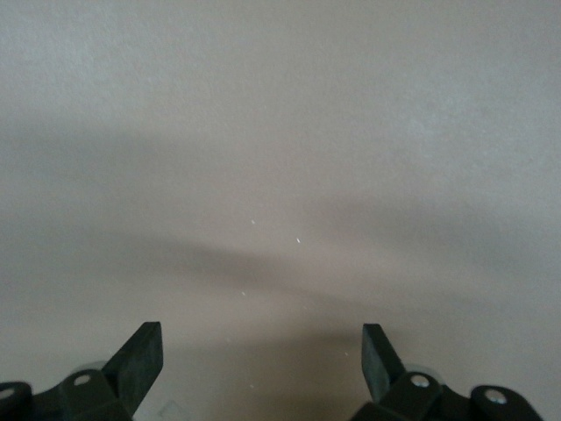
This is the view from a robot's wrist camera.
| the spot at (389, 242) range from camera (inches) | 9.8 |
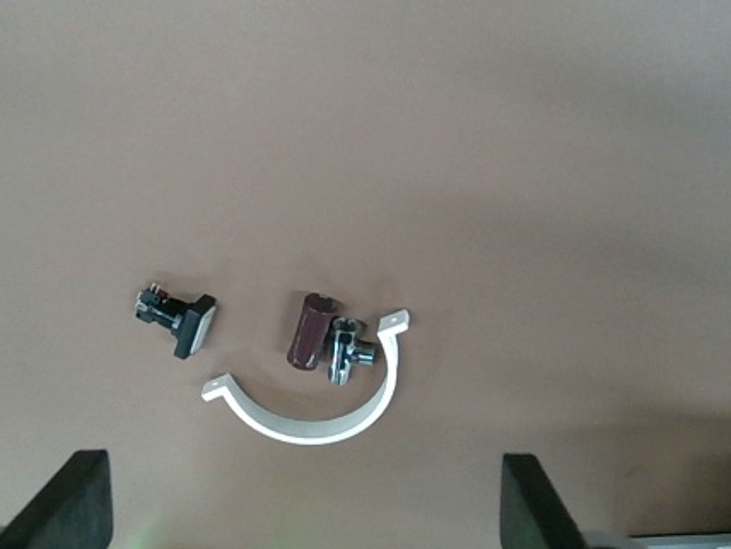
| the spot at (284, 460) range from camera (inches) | 25.5 |
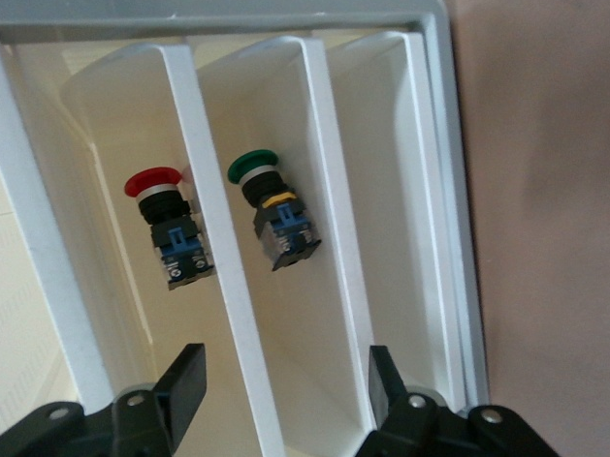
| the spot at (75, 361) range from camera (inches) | 5.8 |
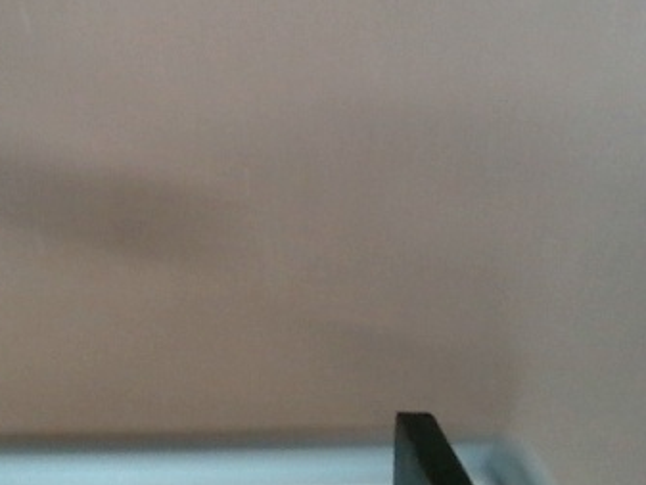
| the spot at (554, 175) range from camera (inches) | 11.1 |
